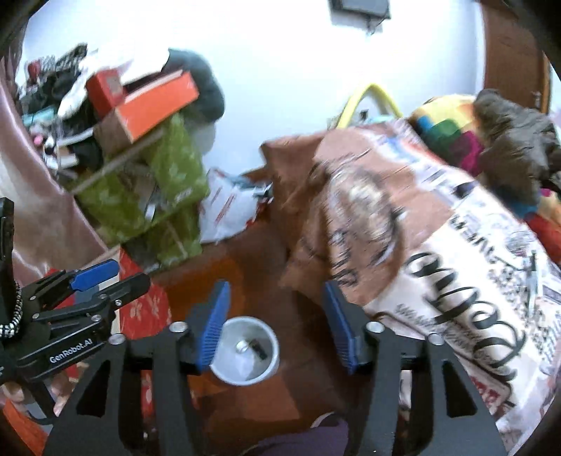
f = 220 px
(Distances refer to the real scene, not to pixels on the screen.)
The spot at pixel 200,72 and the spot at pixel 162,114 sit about 289 mm from each other.
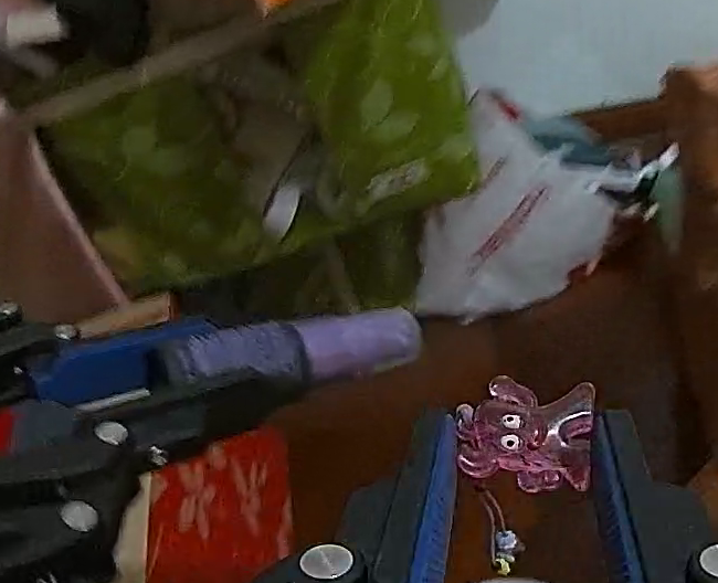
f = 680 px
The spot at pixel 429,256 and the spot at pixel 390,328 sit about 781 mm from each other.
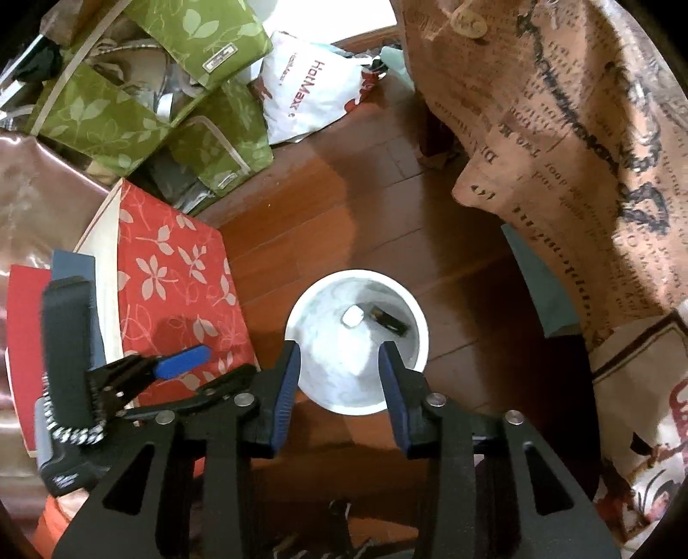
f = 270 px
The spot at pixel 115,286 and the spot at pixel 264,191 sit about 454 mm from each other.
